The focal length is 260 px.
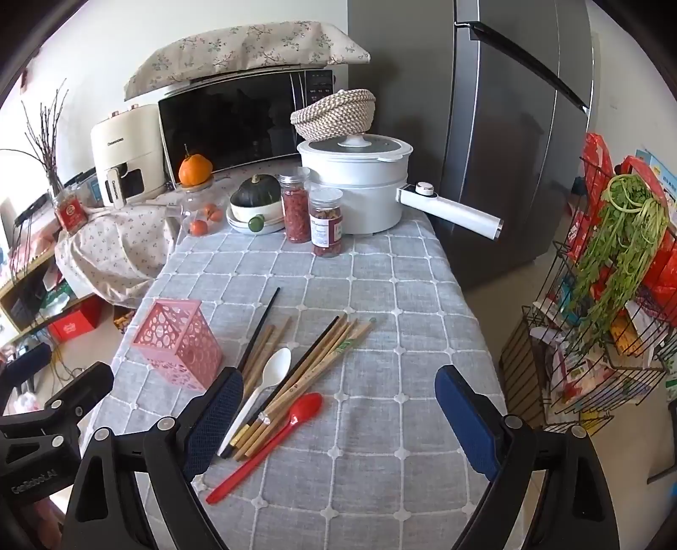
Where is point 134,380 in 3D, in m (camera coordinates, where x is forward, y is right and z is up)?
(0.286, -0.309, -0.124)

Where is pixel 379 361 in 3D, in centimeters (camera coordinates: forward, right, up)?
(32.5, 5.0, -8.2)

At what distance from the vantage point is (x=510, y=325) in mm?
742

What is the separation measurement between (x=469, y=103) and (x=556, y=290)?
1.528 feet

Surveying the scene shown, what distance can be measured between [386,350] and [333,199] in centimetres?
24.8

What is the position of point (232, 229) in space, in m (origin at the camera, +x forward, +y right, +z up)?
(0.561, -0.254, 0.160)

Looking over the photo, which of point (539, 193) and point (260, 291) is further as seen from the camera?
point (539, 193)

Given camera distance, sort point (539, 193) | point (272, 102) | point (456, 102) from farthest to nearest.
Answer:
point (539, 193)
point (272, 102)
point (456, 102)

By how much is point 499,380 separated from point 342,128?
71.5 cm

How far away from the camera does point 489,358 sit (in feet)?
1.041

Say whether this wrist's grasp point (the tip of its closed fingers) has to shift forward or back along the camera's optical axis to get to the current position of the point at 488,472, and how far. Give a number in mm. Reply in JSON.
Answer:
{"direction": "back", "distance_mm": 74}

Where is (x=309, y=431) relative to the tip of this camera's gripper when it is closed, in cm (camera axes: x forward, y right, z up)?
(13.1, -3.5, -11.1)

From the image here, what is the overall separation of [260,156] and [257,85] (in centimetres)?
19.9

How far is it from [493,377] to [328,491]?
25.0 centimetres

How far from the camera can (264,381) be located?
0.297 meters

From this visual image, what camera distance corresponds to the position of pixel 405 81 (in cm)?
49.6

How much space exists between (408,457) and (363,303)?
23.2 centimetres

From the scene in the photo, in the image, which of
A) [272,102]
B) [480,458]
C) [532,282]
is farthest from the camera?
[532,282]

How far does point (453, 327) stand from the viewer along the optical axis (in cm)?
35.8

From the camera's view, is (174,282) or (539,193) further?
(539,193)

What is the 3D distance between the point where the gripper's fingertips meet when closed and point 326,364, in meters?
0.190

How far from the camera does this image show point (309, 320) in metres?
0.375

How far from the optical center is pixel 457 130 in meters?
0.443

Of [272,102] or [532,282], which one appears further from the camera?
[532,282]

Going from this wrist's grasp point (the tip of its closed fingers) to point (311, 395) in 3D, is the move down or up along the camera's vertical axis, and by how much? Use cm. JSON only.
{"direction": "down", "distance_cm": 7.5}

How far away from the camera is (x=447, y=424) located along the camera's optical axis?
25.5 centimetres

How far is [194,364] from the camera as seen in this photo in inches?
10.16
